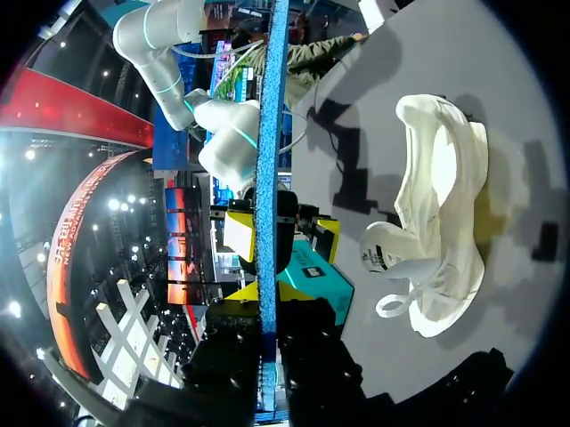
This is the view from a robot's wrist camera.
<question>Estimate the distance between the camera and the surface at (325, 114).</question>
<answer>21 inches.</answer>
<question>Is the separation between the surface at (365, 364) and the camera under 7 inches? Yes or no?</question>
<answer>No.</answer>
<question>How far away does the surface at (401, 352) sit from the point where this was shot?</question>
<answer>9 inches.</answer>
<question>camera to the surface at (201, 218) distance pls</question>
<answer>225 inches.</answer>
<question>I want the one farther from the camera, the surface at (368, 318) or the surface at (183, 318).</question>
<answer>The surface at (183, 318).</answer>
